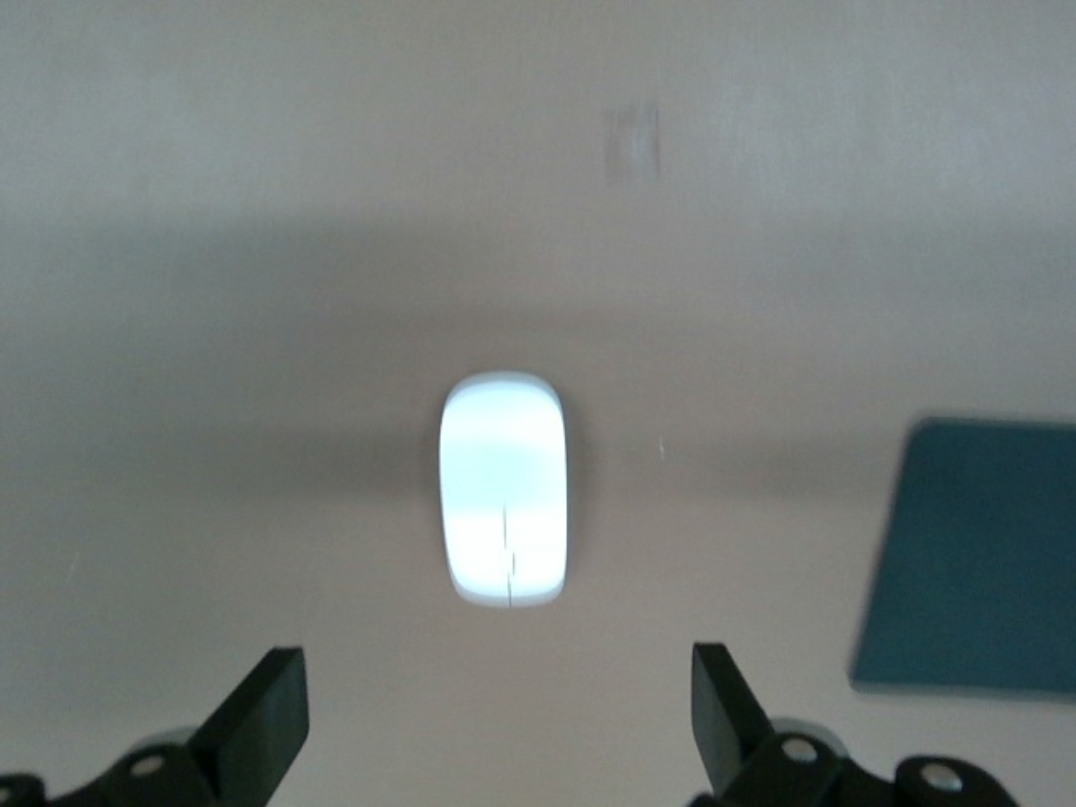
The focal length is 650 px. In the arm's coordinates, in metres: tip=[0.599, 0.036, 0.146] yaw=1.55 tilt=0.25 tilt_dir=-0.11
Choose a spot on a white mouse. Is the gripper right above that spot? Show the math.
White mouse: at (501, 421)
Where the gripper would land: (526, 437)
Offset right in the image: about -0.011 m
Offset up in the image: about 0.008 m
Image right, in the arm's axes = (cos(yaw), sin(yaw)) = (cos(1.55), sin(1.55)) = (0.021, 1.000)
Image up, in the arm's axes = (-sin(yaw), cos(yaw)) = (-1.000, 0.021)
Move = offset right * image right + offset up * image up = -0.011 * (0.021, 1.000) + 0.008 * (-1.000, 0.021) = (-0.008, -0.011) m
New position = tip + move = (0.599, 0.036) + (-0.008, -0.011) = (0.591, 0.025) m
Length of the move = sqrt((-0.008)^2 + (-0.011)^2) = 0.014 m
Lined up (within 0.02 m)? 0.014 < 0.02, so yes
